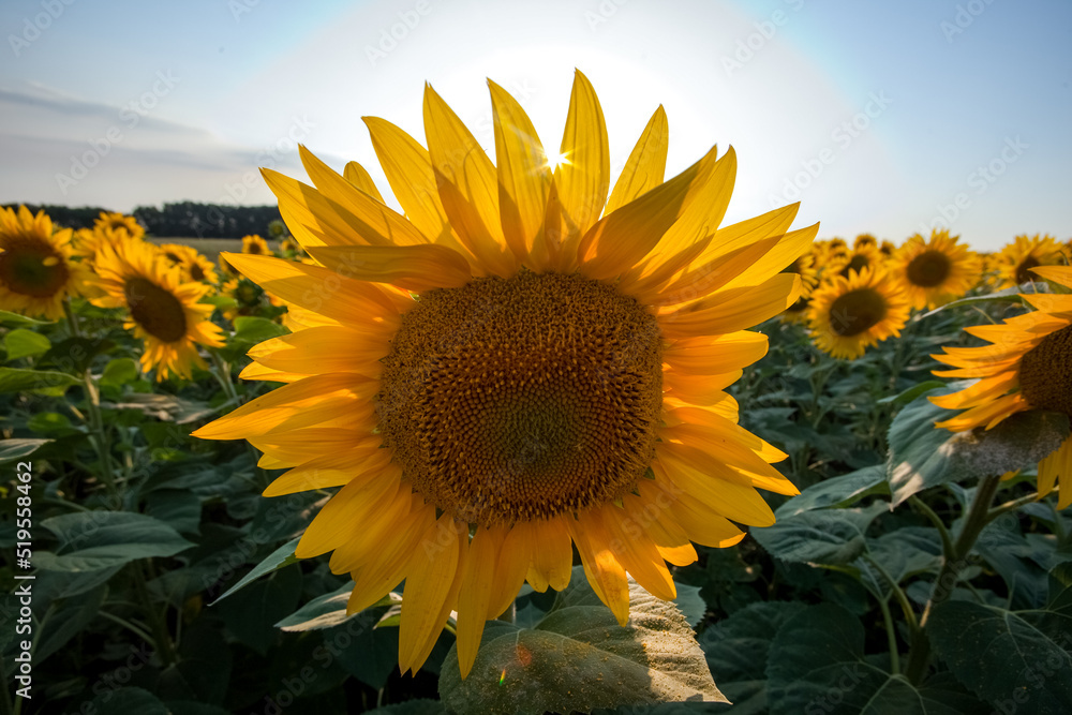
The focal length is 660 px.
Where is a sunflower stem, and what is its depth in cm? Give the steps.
Pixel: (950, 572)
Edges: (909, 680), (993, 476)
Size in the image = sqrt((993 - 909)^2 + (680 - 476)^2) = 221 px
Actual size ≈ 19.1 cm
Distance from the camera = focal length * actual size / size in the image = 660 * 19.1 / 221 = 57.0 cm
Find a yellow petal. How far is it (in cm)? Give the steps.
Pixel: (465, 185)
Edges: (427, 85), (504, 276)
Size in the image = sqrt((504 - 427)^2 + (276 - 85)^2) = 206 px
Actual size ≈ 10.3 cm
Distance from the camera = focal length * actual size / size in the image = 660 * 10.3 / 206 = 33.0 cm
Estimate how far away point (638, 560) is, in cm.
38.4
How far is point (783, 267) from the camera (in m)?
0.345
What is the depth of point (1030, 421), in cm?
46.8
